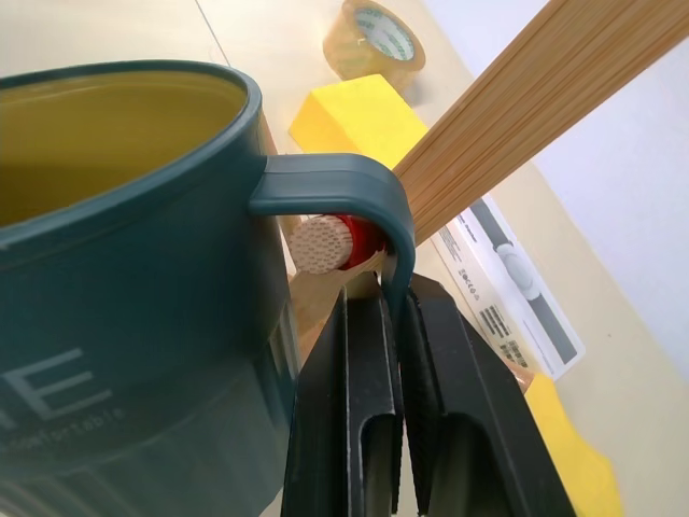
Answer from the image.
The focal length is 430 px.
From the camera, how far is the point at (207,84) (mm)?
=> It's roughly 89 millimetres from the lens.
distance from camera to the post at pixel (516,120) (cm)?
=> Roughly 9.4 centimetres.
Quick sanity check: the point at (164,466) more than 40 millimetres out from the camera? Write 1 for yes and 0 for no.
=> 1
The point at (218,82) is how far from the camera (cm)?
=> 8.6 centimetres from the camera.
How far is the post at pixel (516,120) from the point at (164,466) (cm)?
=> Looks like 10.3 centimetres.
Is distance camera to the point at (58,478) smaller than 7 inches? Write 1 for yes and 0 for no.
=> 1
